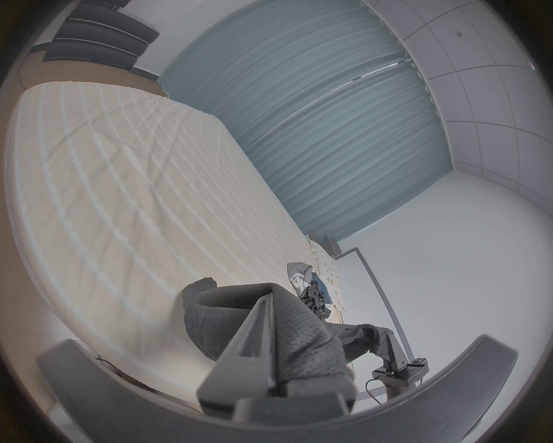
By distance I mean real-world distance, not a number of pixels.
**Question:** Length of the straight line joining the spot at pixel (272, 142) and the spot at pixel (383, 123)? Round it.
**Answer:** 1.3 metres

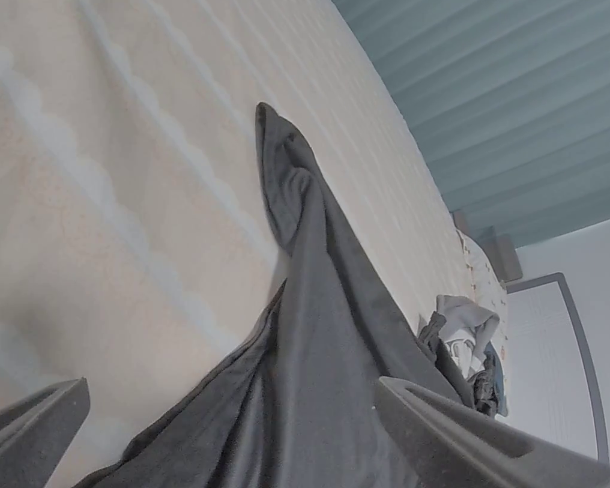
**Question:** Length of the straight line joining the spot at pixel (190, 300) and the spot at pixel (188, 153)? Round it.
**Answer:** 0.1 metres

